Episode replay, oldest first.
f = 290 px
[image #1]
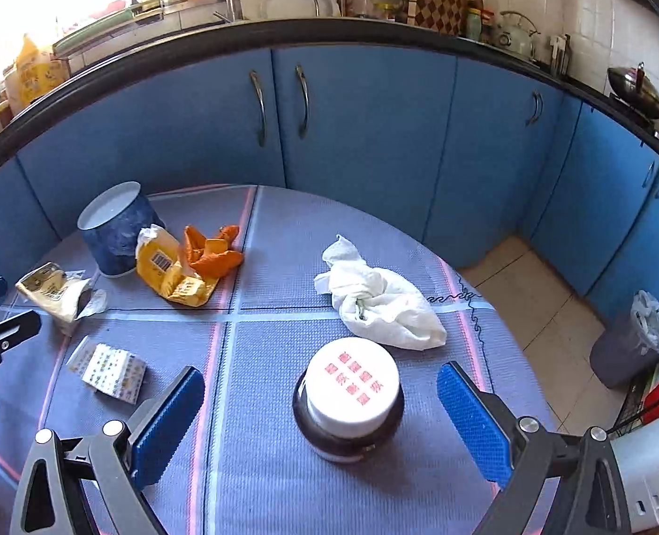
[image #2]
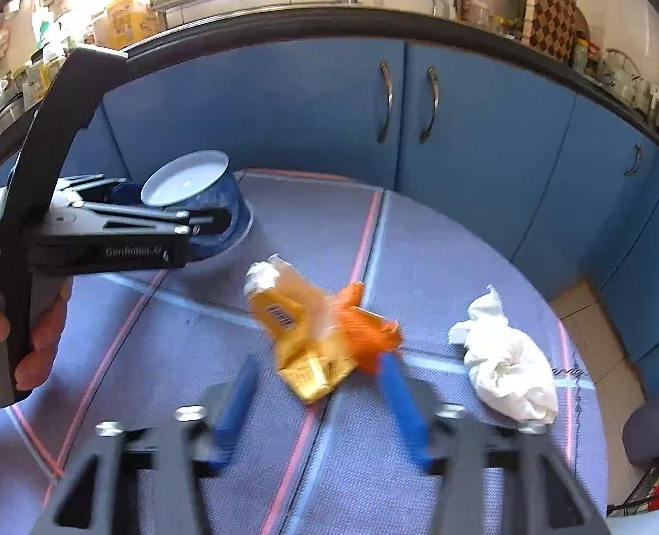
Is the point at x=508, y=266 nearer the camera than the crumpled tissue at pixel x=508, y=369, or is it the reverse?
the crumpled tissue at pixel x=508, y=369
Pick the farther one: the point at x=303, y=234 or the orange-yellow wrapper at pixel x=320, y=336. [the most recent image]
the point at x=303, y=234
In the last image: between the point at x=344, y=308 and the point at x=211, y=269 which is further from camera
the point at x=211, y=269
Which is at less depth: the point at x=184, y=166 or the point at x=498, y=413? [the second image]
the point at x=498, y=413
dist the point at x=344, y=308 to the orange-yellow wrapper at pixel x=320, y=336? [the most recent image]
roughly 1.9cm
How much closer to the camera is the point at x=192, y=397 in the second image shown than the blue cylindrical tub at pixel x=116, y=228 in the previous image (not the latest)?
4.6cm
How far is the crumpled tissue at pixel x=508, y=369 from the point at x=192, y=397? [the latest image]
roughly 17.6cm
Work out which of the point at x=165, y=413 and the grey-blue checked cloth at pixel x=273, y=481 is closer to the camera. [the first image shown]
the point at x=165, y=413
